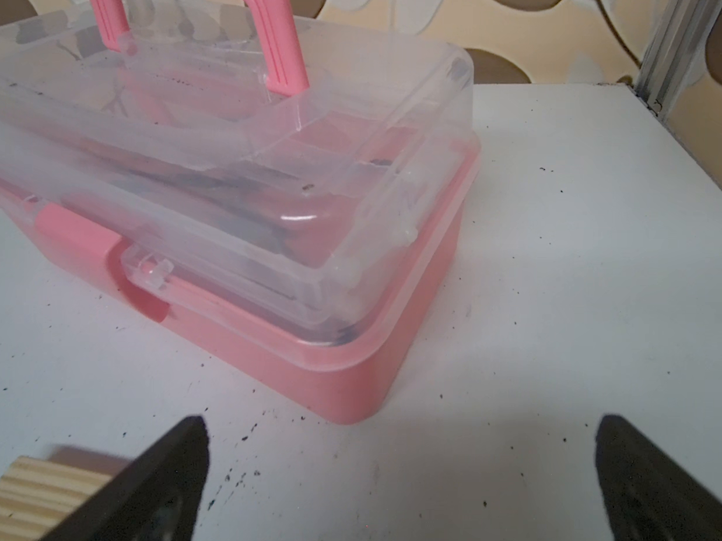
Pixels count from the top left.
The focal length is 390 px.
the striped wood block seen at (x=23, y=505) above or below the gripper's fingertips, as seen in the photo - Below.
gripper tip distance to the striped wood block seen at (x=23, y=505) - 17.4 centimeters.
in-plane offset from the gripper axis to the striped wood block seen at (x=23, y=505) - Left 15.2 centimeters and down 7.9 centimeters.
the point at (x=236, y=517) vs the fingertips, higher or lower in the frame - Lower.
